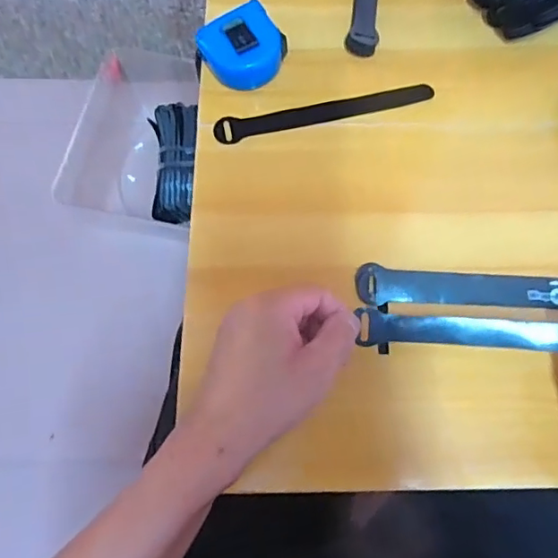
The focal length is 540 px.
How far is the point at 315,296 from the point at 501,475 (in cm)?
20.8

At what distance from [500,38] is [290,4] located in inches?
7.96

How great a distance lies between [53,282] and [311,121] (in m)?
0.84

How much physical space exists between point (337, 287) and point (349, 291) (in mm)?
11

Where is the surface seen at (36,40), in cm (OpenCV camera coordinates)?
(-49.2, -48.6, 110.4)

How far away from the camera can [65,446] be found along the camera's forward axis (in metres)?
1.12

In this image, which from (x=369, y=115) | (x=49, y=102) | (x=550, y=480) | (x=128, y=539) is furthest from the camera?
(x=49, y=102)

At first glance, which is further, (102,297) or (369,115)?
(102,297)

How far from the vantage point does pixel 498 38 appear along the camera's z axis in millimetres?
475

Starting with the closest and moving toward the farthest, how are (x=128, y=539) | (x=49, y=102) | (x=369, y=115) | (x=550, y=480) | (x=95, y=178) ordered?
(x=128, y=539), (x=550, y=480), (x=369, y=115), (x=95, y=178), (x=49, y=102)

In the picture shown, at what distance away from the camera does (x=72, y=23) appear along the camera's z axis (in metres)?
1.12

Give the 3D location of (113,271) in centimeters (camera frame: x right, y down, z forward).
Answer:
(-33.7, -1.8, 114.7)

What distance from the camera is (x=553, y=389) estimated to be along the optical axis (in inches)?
15.98

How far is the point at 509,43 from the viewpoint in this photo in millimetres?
472

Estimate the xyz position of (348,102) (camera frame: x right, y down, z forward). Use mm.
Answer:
(66, -166, 491)

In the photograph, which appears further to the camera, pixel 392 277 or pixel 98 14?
pixel 98 14

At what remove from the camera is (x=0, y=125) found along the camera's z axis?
1.11 metres

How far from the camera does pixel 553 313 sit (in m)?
0.41

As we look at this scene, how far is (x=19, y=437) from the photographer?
1.11 m

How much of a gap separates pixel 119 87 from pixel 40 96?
204 mm

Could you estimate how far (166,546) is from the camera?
322 mm

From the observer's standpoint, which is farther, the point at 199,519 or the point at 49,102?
the point at 49,102

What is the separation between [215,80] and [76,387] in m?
0.84
